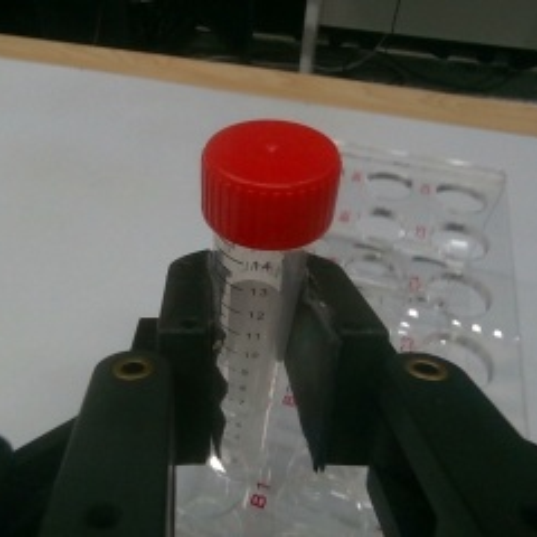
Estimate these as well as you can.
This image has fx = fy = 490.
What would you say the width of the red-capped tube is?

17mm

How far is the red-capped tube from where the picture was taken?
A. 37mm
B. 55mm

B

